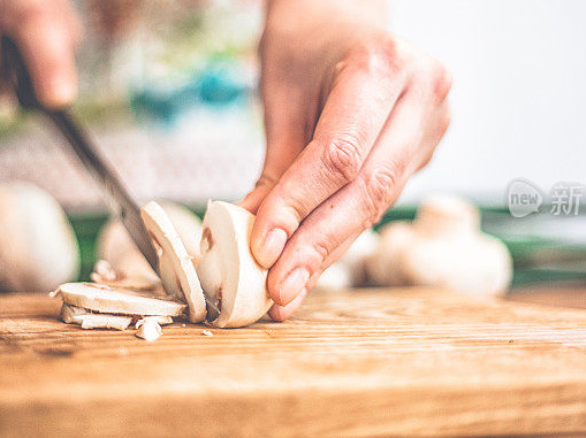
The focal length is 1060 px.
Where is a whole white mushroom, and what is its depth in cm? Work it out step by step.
Position in the image: (441, 251)
Edges: (377, 246), (510, 256)
Span in the image = √((510 - 377)² + (256 - 246)²) = 133 px
True span ≈ 6.3 cm
Depth = focal length × true span / span in the image = 1060 × 6.3 / 133 = 50.2 cm
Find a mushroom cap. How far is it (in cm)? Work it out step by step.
Position in the image: (231, 267)
Edges: (220, 201), (242, 325)
Span in the image = √((242 - 220)² + (325 - 201)²) = 126 px
True span ≈ 4.4 cm
Depth = focal length × true span / span in the image = 1060 × 4.4 / 126 = 37.0 cm
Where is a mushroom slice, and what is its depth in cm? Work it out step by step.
Position in the image: (116, 300)
Edges: (56, 291), (183, 310)
Span in the image = √((183 - 56)² + (310 - 291)²) = 128 px
True span ≈ 4.4 cm
Depth = focal length × true span / span in the image = 1060 × 4.4 / 128 = 36.4 cm
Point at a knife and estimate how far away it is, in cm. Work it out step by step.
Position in the image: (82, 151)
Edges: (1, 45), (160, 273)
Span in the image = √((160 - 1)² + (273 - 45)²) = 278 px
True span ≈ 12.1 cm
Depth = focal length × true span / span in the image = 1060 × 12.1 / 278 = 46.1 cm
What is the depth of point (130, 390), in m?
0.296
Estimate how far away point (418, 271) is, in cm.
48.7
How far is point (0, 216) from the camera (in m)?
0.466
